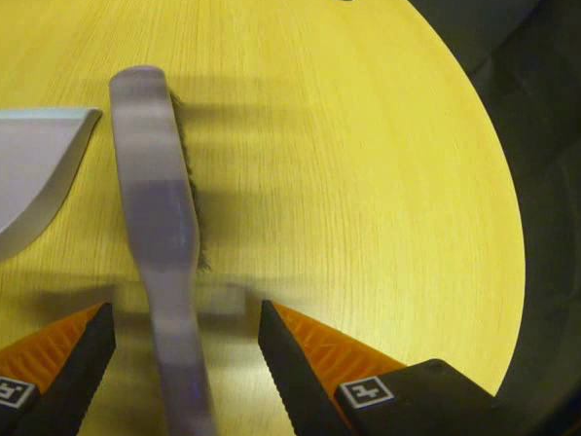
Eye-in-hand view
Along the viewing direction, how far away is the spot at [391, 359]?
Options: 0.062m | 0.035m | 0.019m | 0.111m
0.111m
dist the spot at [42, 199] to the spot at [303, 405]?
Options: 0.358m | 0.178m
0.178m
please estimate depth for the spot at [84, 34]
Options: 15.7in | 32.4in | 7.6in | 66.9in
7.6in
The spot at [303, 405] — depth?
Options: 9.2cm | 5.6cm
9.2cm
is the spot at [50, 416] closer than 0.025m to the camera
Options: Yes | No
No
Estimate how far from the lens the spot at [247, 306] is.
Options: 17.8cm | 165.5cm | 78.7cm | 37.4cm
17.8cm
